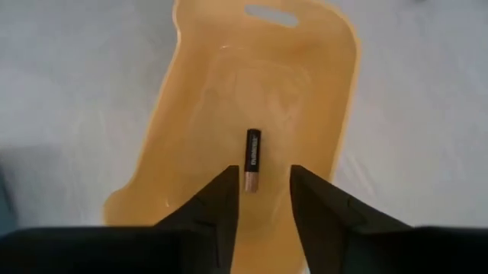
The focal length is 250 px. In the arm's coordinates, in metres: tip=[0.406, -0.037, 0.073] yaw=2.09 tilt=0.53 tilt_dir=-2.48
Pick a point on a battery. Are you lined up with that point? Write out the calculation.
Battery: at (253, 139)
Going straight down, the gripper lands at: (265, 179)
Offset right in the picture ≈ -0.009 m
Offset up in the picture ≈ 0.027 m
Picture right, in the arm's axes = (cos(yaw), sin(yaw)) = (cos(2.09), sin(2.09)) = (-0.496, 0.868)
Picture up, in the arm's axes = (-sin(yaw), cos(yaw)) = (-0.868, -0.496)
Move = offset right × picture right + offset up × picture up = -0.009 × (-0.496, 0.868) + 0.027 × (-0.868, -0.496) = (-0.019, -0.021) m
New position = tip + move = (0.406, -0.037) + (-0.019, -0.021) = (0.387, -0.058) m
Length of the move = √((-0.019)² + (-0.021)²) = 0.028 m
Lined up (within 0.02 m)? 0.028 ≥ 0.02, so no
